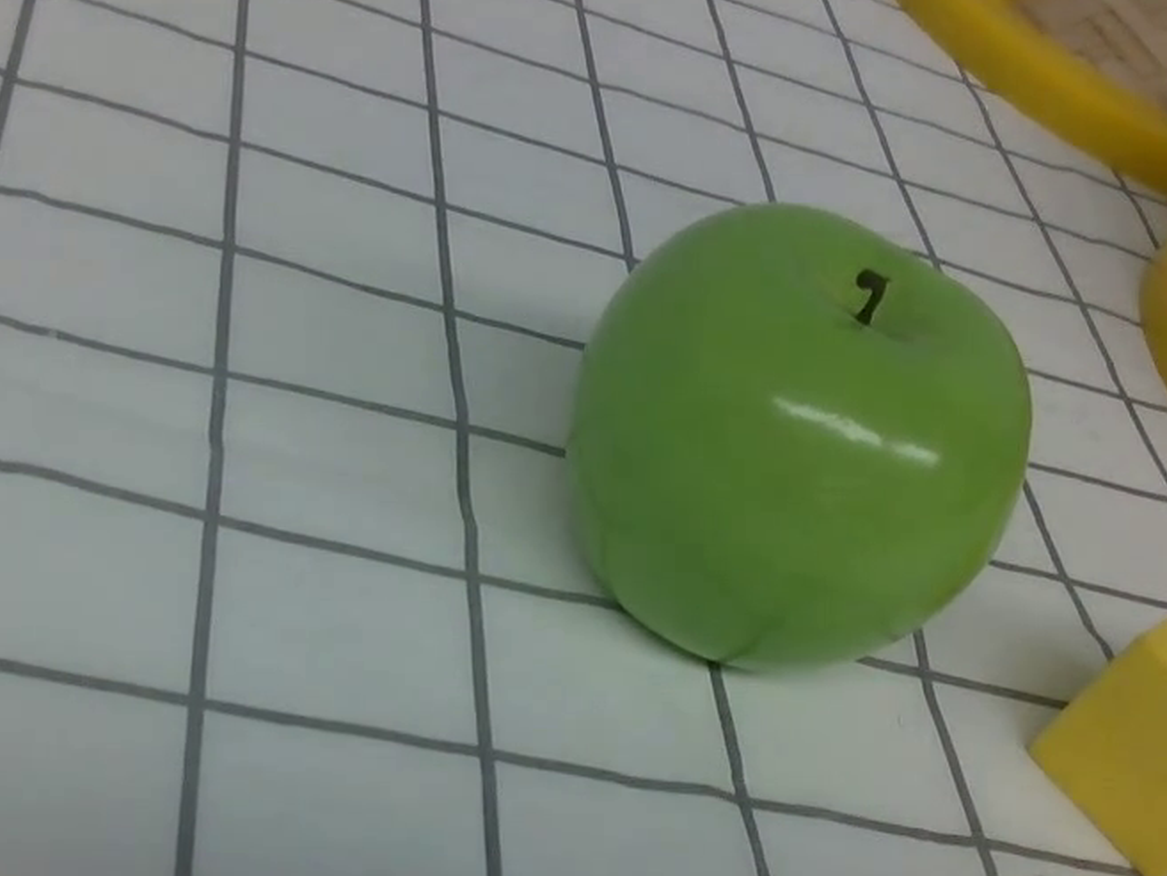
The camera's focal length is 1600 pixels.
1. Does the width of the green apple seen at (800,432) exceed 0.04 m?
yep
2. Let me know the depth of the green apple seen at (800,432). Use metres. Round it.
The green apple seen at (800,432) sits about 0.24 m away.
